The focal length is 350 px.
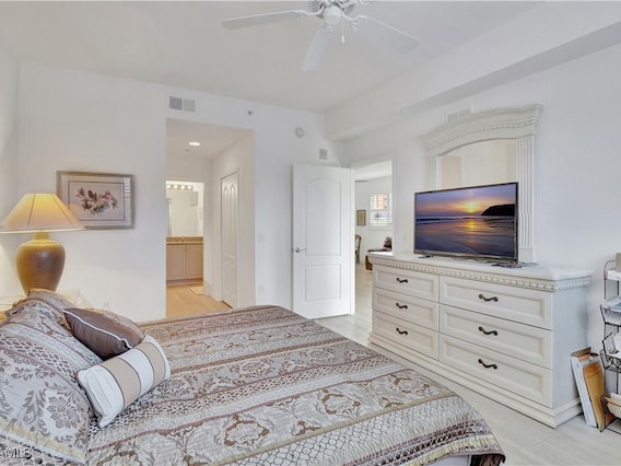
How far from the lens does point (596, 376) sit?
90.5 inches

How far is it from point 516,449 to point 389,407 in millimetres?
1333

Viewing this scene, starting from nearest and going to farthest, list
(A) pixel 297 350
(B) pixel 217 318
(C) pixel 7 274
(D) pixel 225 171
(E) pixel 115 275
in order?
(A) pixel 297 350, (B) pixel 217 318, (C) pixel 7 274, (E) pixel 115 275, (D) pixel 225 171

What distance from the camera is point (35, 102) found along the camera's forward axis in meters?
3.25

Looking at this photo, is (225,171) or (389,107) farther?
(225,171)

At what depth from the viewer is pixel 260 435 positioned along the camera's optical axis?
1014 millimetres

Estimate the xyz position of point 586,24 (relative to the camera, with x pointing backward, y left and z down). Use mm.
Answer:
(-2210, -1733, -1308)

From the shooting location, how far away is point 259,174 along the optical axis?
442 centimetres

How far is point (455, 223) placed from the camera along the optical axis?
10.1 ft

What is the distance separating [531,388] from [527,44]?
7.81 feet

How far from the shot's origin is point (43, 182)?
3293 mm

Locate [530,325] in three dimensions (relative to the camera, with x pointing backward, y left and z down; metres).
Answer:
(-2.30, -1.44, 0.61)

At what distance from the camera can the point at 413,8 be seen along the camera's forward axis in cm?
244

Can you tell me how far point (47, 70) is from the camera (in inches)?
129

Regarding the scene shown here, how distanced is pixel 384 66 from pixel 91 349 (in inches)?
127

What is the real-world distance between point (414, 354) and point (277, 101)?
128 inches

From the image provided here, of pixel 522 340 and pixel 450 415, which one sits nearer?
pixel 450 415

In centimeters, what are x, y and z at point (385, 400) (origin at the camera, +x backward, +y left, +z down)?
(-123, -26, 59)

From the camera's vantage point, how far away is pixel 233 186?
202 inches

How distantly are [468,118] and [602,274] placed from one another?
1649mm

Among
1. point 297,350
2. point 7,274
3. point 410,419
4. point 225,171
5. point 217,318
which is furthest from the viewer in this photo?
point 225,171

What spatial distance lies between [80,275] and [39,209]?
1.11 metres

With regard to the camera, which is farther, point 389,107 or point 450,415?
point 389,107
